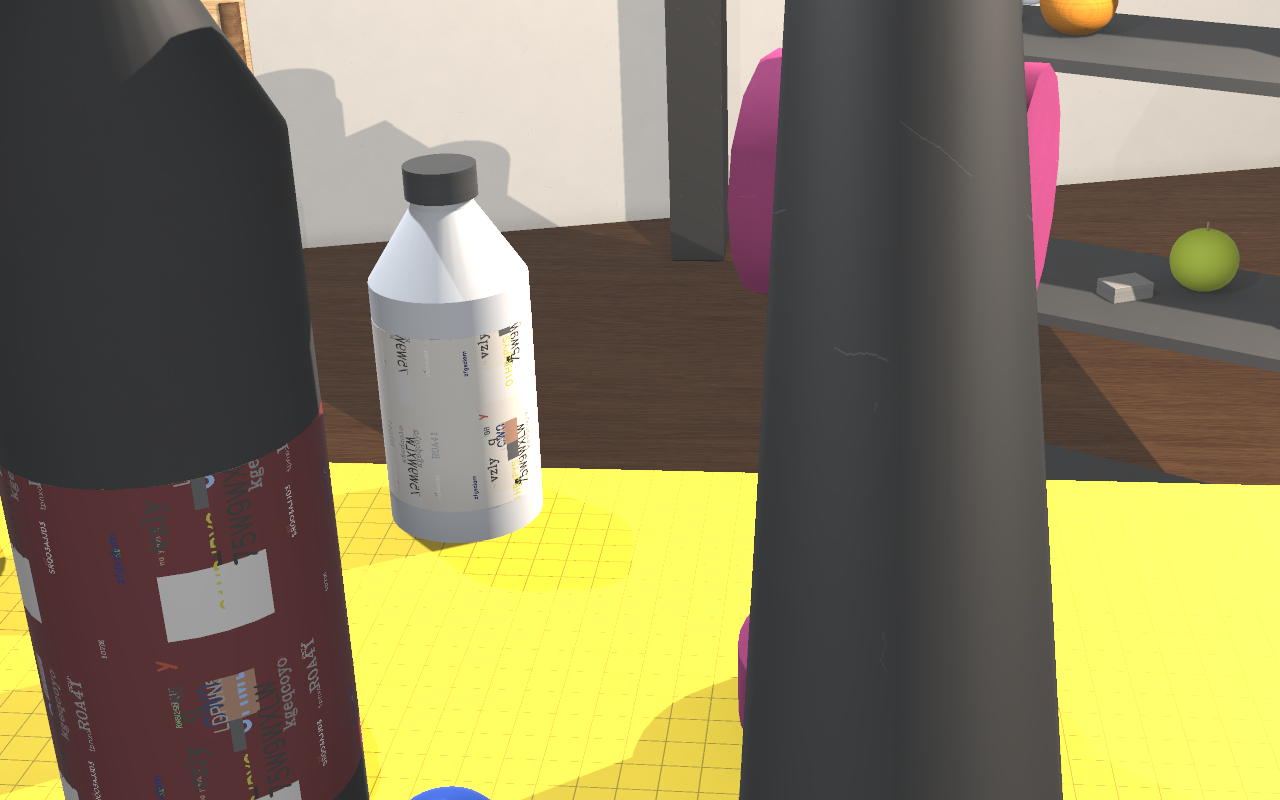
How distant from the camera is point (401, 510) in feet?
2.343

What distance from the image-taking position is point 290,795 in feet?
1.546

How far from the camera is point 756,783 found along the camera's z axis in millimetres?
294

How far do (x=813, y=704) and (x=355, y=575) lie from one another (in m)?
0.421

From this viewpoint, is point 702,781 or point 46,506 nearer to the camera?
point 46,506

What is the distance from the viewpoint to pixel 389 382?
68.8 centimetres

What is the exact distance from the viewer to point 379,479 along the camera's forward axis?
2.506 ft

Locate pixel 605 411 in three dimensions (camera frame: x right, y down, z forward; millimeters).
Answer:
(-62, 21, 2979)

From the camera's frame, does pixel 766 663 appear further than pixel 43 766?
No

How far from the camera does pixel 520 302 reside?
683 millimetres

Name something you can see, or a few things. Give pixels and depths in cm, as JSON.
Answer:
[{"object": "bottle", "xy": [455, 363], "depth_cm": 67.3}]

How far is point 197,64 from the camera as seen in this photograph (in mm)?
403

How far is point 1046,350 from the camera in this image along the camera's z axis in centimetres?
316.7

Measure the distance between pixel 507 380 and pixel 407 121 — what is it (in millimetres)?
3191

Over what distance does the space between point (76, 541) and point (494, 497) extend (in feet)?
0.945

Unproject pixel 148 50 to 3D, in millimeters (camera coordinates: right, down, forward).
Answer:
(-116, -83, 395)

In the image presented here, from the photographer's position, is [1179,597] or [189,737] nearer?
[189,737]

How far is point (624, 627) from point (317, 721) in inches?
7.45
